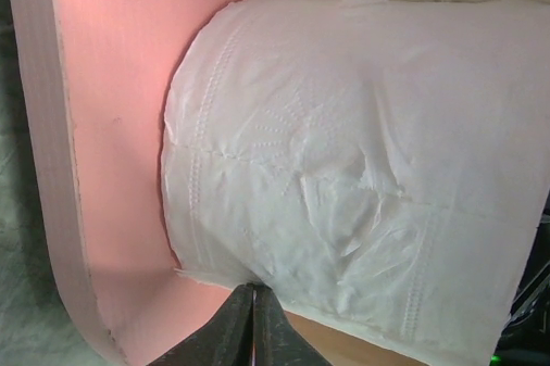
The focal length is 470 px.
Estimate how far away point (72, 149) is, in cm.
11.4
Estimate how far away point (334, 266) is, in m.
0.124
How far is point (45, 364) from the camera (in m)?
0.159
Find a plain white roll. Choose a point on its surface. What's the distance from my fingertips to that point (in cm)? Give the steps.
Where the fingertips would meet: pixel (254, 296), depth ~ 14.9 cm
Plain white roll: pixel (369, 110), depth ~ 11.6 cm
Forward = object depth - fingertip depth = 11.6 - 14.9 = -3.3 cm
Right of the fingertips ~ 3.0 cm
Down from the fingertips ~ -5.0 cm
Total distance = sqrt(forward**2 + right**2 + down**2) = sqrt((-3.3)**2 + 3.0**2 + (-5.0)**2) = 6.7 cm
